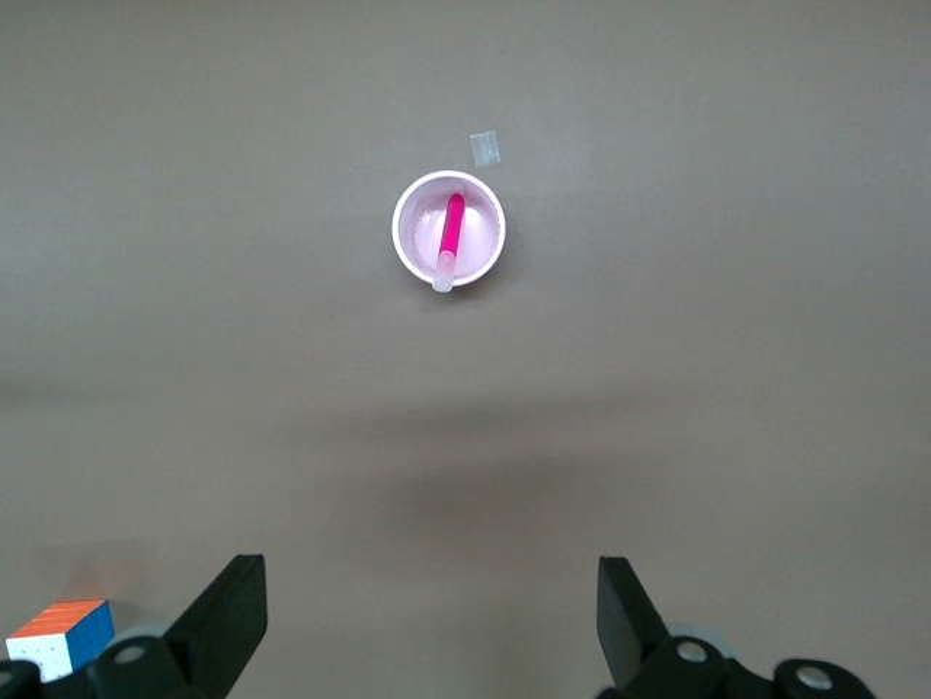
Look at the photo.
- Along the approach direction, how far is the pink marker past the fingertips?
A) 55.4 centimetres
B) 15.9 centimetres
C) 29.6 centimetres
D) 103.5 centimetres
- C) 29.6 centimetres
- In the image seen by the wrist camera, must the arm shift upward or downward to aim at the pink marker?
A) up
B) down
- A) up
